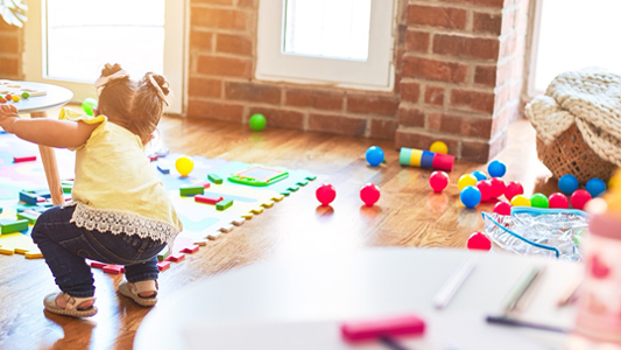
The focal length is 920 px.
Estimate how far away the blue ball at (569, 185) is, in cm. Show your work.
Edges: (557, 184), (579, 184)
True size ~ 7.3 cm
Size in pixels = 579 - 557 = 22 px
Depth = focal length * true size / size in pixels = 920 * 7.3 / 22 = 305.3 cm
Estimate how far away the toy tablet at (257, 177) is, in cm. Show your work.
Edges: (227, 177), (288, 176)
True size ~ 20.2 cm
Size in pixels = sqrt((288 - 227)**2 + (177 - 176)**2) = 61 px
Depth = focal length * true size / size in pixels = 920 * 20.2 / 61 = 304.7 cm
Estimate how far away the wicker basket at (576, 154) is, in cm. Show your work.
Edges: (536, 134), (617, 166)
True size ~ 29.2 cm
Size in pixels = sqrt((617 - 536)**2 + (166 - 134)**2) = 87 px
Depth = focal length * true size / size in pixels = 920 * 29.2 / 87 = 308.8 cm
